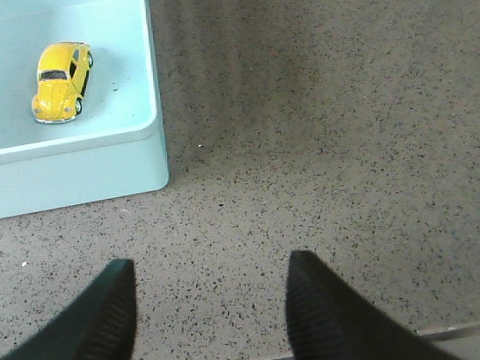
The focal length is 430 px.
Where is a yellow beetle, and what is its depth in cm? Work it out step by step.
Position in the image: (65, 62)
Edges: (56, 122), (69, 42)
Size in the image = √((69 − 56)² + (122 − 42)²) = 81 px
True size ≈ 8.9 cm
Depth = focal length × true size / size in the image = 430 × 8.9 / 81 = 47.2 cm
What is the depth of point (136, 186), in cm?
38.7
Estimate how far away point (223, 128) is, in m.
0.437
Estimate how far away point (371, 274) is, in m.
0.345
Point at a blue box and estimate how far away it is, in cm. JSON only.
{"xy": [8, 165], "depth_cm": 32.6}
